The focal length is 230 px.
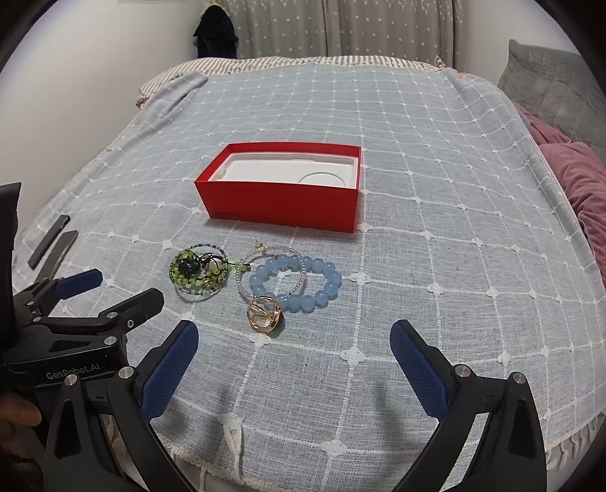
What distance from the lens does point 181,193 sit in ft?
1.034

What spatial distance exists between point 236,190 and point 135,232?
0.168 m

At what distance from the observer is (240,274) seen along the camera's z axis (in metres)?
0.211

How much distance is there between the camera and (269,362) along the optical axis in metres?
0.154

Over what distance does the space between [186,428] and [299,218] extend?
8.42 inches

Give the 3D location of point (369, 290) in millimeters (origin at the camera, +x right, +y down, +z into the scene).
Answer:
(61, 30, 188)

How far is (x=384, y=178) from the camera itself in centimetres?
29.8

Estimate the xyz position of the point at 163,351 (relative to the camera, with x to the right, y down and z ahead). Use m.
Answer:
(-0.051, 0.037, 0.073)

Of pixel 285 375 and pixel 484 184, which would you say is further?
pixel 484 184

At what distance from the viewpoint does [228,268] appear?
8.54 inches

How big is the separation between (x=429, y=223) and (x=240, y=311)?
220 mm

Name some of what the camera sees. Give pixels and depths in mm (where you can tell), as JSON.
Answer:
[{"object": "blue bead bracelet", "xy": [297, 282]}, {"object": "grey pillow", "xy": [549, 72]}, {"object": "pink blanket", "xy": [576, 182]}, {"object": "open red box", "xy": [280, 203], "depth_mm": 226}]

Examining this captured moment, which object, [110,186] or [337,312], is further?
[110,186]

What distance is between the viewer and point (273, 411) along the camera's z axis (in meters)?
0.127

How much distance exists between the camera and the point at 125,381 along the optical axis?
53mm

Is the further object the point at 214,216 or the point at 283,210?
the point at 214,216

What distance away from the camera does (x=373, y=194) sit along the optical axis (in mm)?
273

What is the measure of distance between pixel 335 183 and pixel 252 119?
444 millimetres
